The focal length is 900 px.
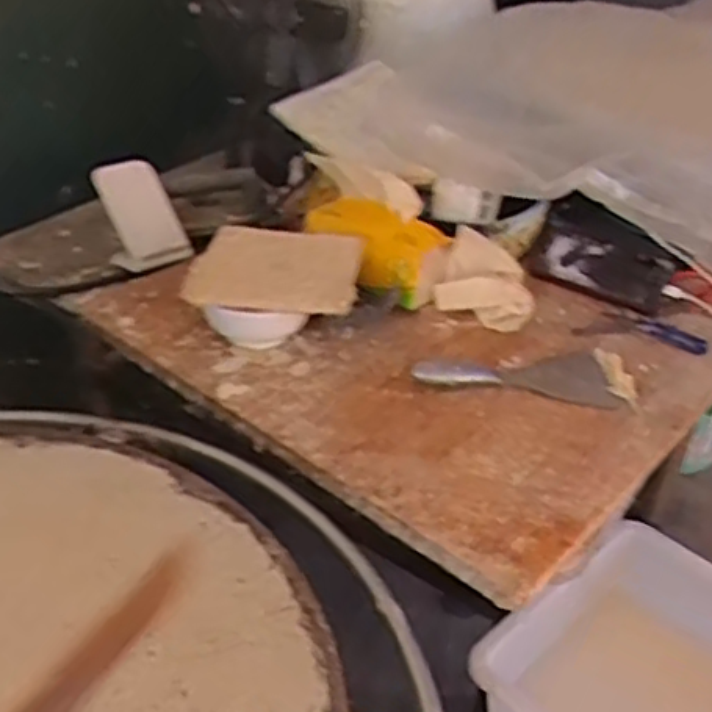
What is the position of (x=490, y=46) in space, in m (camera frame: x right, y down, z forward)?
(0.209, -0.480, 1.392)

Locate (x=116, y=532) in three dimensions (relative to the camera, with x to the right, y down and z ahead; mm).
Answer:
(-183, 135, 696)

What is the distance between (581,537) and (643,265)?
1.438 ft

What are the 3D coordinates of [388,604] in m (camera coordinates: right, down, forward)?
(0.025, 0.191, 0.689)

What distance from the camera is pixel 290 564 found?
2.220 feet

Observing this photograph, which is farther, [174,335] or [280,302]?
[174,335]

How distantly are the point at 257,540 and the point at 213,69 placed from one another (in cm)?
78.4

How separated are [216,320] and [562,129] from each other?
433mm

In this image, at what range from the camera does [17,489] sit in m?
0.72

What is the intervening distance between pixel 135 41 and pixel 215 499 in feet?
2.46

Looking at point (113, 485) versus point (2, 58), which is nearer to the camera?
point (113, 485)

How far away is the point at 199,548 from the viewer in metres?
0.68

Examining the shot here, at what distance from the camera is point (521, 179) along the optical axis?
39.15 inches

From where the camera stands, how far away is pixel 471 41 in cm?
138.5

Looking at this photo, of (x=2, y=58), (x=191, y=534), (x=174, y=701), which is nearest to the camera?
(x=174, y=701)

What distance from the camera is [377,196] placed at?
1.02 meters

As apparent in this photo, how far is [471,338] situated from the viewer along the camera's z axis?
0.97 m

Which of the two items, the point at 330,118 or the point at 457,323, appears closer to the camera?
the point at 457,323

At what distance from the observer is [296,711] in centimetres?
57.5

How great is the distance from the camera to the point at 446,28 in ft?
4.50

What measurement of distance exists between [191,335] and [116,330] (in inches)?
3.05

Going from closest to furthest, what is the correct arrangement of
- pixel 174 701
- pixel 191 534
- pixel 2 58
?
pixel 174 701, pixel 191 534, pixel 2 58

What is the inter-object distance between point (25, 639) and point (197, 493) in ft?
0.55
